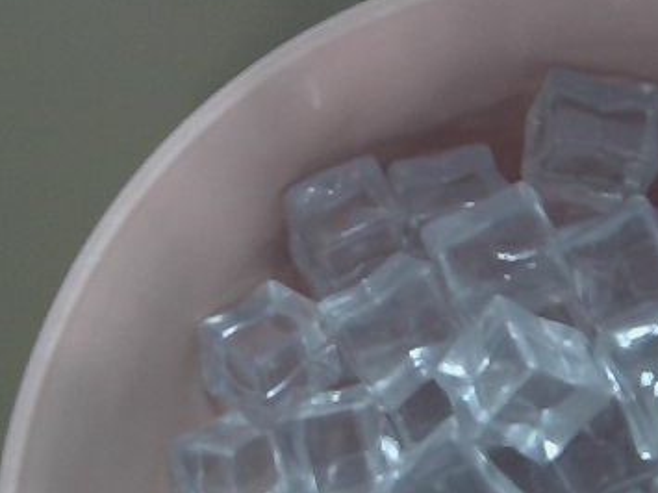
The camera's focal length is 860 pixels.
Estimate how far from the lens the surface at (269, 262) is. ~19.0 cm
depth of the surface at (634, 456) ~16.3 cm
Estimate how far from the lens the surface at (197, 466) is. ~18.5 cm
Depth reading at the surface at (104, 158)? ~26.7 cm
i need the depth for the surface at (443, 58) ~16.2 cm
